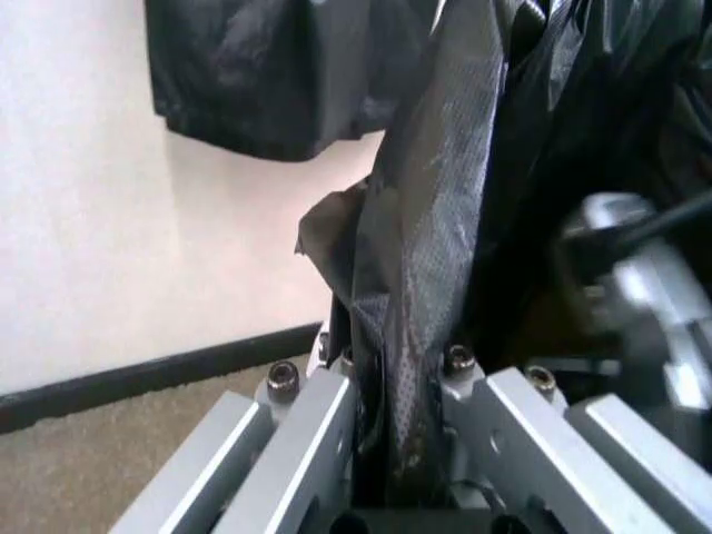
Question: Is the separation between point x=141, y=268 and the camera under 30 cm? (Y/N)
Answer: N

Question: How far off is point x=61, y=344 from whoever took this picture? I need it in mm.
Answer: 432 mm or so.

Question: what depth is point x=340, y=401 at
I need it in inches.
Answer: Its depth is about 3.3 in.

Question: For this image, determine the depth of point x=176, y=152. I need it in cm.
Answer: That's 36.9 cm.

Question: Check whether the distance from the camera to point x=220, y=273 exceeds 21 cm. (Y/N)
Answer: Y

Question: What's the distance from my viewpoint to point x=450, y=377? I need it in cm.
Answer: The camera is 9.3 cm from point x=450, y=377.

